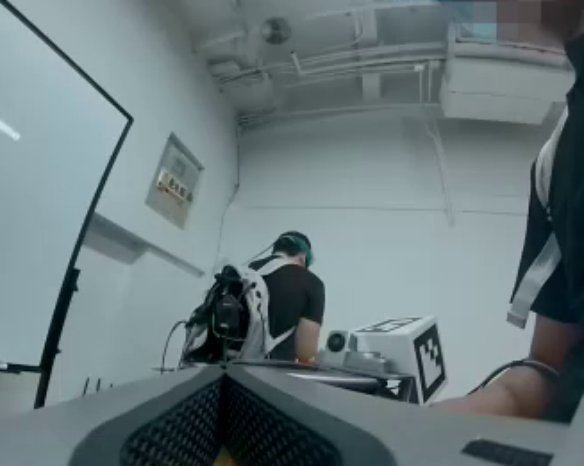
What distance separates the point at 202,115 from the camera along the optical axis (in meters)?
2.028

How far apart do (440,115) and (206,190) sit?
2.207 m

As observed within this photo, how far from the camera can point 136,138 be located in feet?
4.527

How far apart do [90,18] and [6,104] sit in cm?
105.7

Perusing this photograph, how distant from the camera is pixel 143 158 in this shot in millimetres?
1451

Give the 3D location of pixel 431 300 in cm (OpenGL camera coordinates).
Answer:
(102.0, -48.1, -191.9)

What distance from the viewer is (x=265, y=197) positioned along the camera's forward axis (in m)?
2.435

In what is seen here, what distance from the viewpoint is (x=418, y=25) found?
187.4 cm

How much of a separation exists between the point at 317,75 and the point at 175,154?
4.811 feet

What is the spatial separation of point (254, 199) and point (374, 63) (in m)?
1.598

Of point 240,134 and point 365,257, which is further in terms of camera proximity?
point 240,134

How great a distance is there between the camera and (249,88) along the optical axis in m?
2.319

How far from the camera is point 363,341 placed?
217 millimetres

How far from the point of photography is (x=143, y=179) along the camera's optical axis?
4.806ft

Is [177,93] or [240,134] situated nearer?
[177,93]

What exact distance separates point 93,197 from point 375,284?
1.890 meters

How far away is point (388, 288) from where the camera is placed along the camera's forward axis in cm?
200.3

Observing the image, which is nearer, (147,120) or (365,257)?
(147,120)

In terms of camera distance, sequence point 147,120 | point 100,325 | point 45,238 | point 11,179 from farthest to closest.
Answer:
point 147,120 > point 100,325 > point 45,238 > point 11,179

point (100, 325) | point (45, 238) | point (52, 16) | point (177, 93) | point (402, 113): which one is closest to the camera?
point (45, 238)

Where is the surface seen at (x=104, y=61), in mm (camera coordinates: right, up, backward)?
(-978, 973, -1090)

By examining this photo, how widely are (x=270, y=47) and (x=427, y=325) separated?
2.444 meters

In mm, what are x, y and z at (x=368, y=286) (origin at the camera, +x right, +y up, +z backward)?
(577, -394, -2031)
